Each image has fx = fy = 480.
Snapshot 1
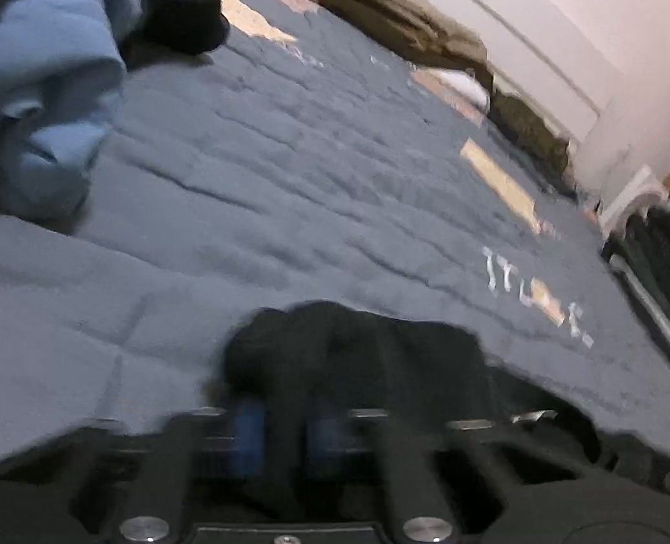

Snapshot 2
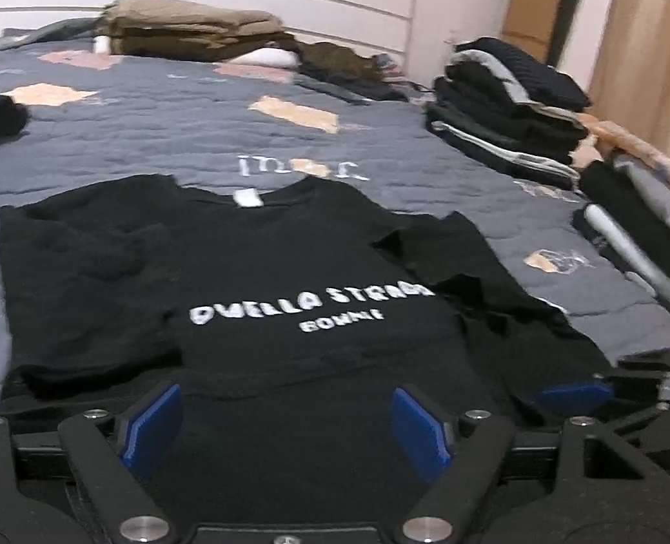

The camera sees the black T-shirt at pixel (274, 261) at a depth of 41.2 cm.
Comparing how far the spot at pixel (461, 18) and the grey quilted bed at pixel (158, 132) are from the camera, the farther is the spot at pixel (461, 18).
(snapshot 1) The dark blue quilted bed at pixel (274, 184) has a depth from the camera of 31.7 cm.
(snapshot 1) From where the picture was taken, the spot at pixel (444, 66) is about 134.9 cm away.
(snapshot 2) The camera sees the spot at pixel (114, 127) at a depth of 66.1 cm.
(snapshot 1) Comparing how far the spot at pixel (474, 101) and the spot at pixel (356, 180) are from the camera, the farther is the spot at pixel (474, 101).
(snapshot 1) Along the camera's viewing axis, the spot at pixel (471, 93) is 136.9 cm out.
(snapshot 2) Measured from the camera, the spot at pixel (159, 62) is 130.4 cm away.
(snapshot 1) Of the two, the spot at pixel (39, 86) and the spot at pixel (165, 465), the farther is the spot at pixel (39, 86).
